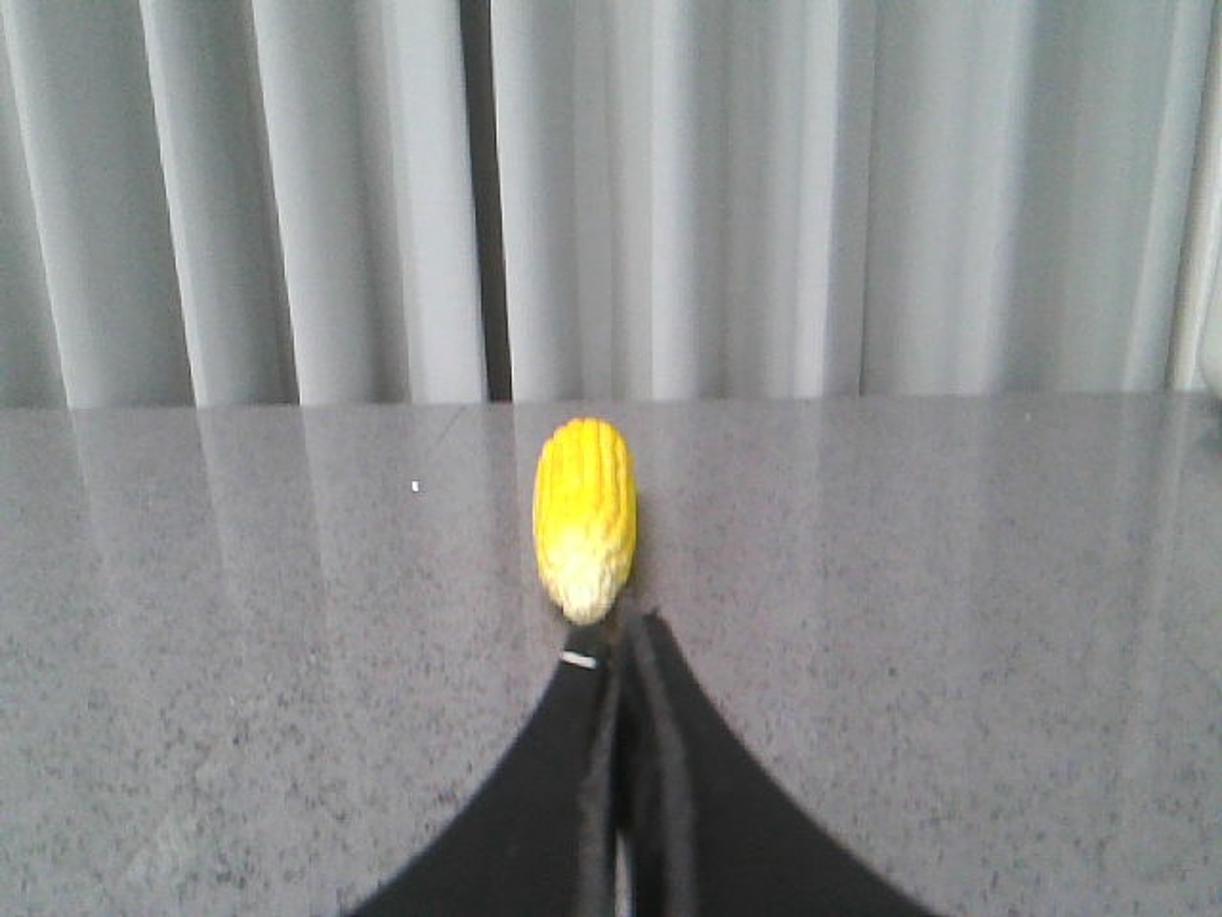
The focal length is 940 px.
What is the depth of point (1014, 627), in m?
0.380
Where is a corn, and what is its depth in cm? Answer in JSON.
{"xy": [583, 476], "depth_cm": 43.5}
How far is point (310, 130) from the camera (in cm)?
71.8
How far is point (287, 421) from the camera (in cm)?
72.4
